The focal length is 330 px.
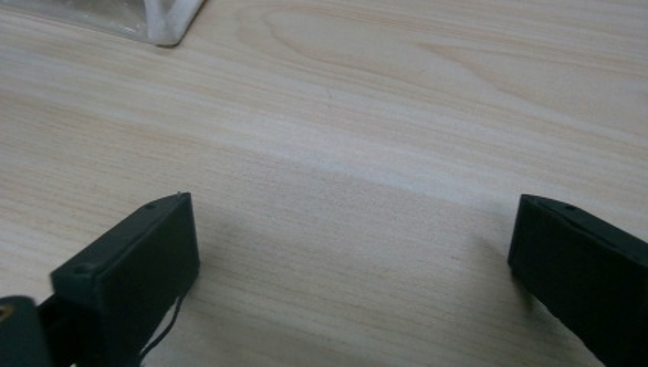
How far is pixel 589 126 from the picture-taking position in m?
0.122

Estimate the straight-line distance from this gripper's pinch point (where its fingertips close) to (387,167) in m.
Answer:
0.018

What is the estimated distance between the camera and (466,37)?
144mm

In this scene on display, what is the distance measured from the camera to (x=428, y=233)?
0.339ft

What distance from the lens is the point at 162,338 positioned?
8.9cm

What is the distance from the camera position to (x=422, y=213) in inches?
4.19

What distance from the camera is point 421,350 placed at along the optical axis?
88 millimetres

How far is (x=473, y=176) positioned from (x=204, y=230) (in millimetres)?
90

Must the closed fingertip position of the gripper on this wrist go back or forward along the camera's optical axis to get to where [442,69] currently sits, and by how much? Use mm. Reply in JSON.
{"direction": "forward", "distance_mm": 23}

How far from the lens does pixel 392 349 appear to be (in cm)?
8.8

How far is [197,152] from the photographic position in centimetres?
11.7

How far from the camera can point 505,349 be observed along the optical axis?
0.290 feet

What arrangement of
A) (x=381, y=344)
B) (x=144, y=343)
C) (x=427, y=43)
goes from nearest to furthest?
(x=144, y=343), (x=381, y=344), (x=427, y=43)

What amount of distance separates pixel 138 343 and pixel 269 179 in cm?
6.1

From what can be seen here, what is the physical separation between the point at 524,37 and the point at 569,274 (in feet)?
0.387

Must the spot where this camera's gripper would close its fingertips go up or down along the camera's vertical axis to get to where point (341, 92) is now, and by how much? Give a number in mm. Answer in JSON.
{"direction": "up", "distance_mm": 42}

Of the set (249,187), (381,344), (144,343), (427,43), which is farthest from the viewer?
(427,43)

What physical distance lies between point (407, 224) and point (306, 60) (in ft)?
0.258

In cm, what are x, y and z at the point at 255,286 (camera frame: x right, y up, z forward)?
(-1.9, -3.0, 9.6)

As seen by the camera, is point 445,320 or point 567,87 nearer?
point 445,320

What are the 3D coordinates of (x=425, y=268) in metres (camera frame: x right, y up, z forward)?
(0.030, -0.025, 0.098)

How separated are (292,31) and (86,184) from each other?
0.100m

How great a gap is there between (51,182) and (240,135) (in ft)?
0.213

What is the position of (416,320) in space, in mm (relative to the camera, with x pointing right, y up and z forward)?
(26, -38, 92)

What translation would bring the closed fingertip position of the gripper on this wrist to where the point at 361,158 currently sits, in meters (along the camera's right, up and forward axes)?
(0.004, 0.015, 0.003)

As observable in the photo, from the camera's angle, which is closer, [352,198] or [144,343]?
[144,343]
